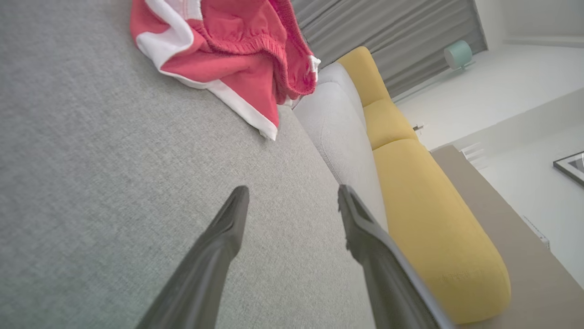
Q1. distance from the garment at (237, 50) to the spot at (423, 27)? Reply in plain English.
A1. ~3853mm

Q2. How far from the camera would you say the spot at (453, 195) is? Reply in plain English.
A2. 1006mm or so.

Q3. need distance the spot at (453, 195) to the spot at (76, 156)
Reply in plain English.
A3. 1236mm

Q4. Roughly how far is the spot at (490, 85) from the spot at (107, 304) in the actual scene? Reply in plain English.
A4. My estimate is 3063mm.

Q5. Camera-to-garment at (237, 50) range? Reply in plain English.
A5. About 206mm.

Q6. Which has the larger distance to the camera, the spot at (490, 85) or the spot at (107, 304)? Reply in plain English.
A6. Looks like the spot at (490, 85).

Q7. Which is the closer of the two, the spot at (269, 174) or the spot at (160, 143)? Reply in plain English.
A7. the spot at (160, 143)

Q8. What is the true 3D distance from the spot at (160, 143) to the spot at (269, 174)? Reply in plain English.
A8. I'd say 114mm.

